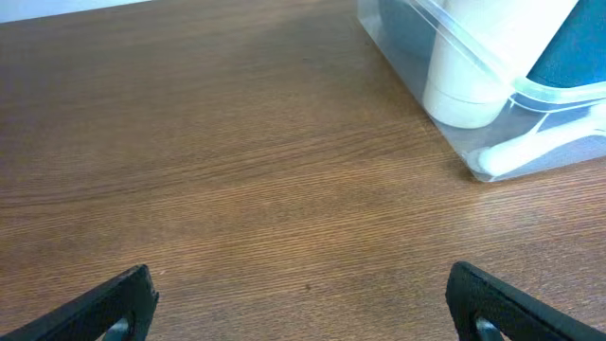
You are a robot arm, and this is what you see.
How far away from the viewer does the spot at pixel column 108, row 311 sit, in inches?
2.9 in
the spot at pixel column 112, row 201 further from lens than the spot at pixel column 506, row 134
yes
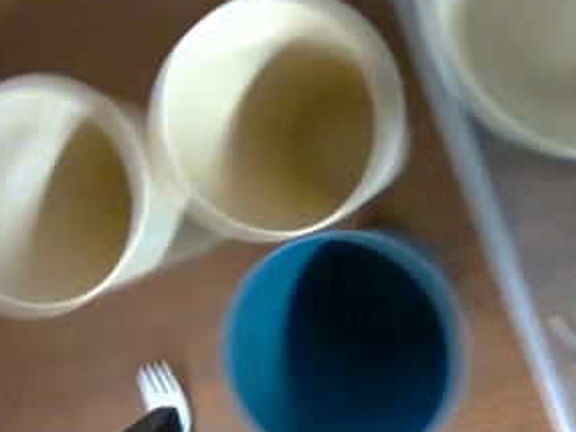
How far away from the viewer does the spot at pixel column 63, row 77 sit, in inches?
18.0 in
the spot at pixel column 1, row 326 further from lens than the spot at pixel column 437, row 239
yes
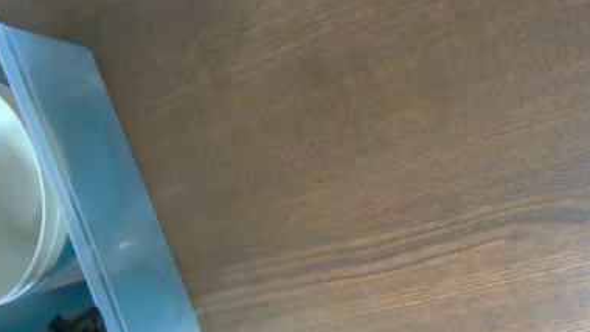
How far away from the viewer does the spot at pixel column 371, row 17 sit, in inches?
13.7 in
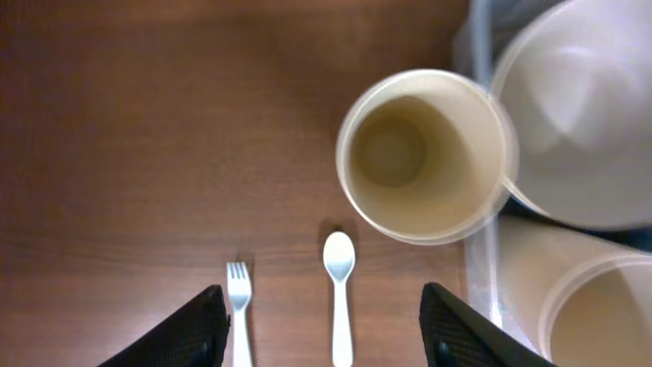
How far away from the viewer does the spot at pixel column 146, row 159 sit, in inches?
14.4 in
